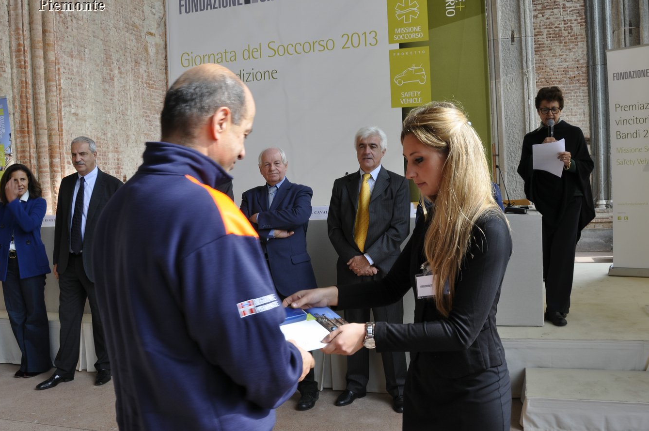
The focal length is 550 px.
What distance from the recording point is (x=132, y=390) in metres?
1.12

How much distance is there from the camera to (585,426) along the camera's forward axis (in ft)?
10.4

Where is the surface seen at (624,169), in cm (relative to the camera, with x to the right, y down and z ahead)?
(358, -55, 656)

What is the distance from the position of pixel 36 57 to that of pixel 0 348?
4585 millimetres

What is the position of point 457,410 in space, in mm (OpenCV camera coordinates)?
(361, 531, 1488)

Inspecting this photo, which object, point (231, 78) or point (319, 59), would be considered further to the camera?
point (319, 59)

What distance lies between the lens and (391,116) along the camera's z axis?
5118 mm

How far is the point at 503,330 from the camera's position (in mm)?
4004

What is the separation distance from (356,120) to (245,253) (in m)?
4.32

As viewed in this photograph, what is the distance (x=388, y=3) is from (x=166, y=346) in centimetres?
466

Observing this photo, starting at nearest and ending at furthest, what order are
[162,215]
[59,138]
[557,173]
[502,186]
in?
1. [162,215]
2. [557,173]
3. [502,186]
4. [59,138]

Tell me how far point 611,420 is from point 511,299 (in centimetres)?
116

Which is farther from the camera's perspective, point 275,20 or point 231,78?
point 275,20

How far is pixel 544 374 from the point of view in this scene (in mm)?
3570

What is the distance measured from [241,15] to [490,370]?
16.1 feet

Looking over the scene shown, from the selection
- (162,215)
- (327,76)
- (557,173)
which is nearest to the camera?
(162,215)

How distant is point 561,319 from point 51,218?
5066 mm

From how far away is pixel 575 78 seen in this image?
12202 mm

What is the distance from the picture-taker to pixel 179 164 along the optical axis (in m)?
1.11

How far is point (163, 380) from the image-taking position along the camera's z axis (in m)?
1.05

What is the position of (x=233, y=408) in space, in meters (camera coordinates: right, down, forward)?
(-0.18, 0.38, 1.09)

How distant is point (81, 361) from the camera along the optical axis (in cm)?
494

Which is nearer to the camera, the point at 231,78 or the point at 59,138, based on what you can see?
the point at 231,78
